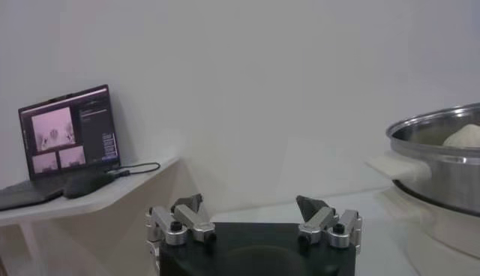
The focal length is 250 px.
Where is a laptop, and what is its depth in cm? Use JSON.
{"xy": [69, 135], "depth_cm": 79.8}
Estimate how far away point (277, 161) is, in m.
0.714
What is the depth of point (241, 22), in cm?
68.1
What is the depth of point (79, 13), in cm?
77.3
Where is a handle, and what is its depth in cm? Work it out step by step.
Pixel: (400, 168)
Opposite edges: (372, 159), (430, 178)
Span in pixels = sqrt((430 - 372)^2 + (178 - 159)^2) = 61 px
Actual span: about 7.5 cm
Depth = focal length * actual span / span in pixels = 250 * 7.5 / 61 = 30.7 cm
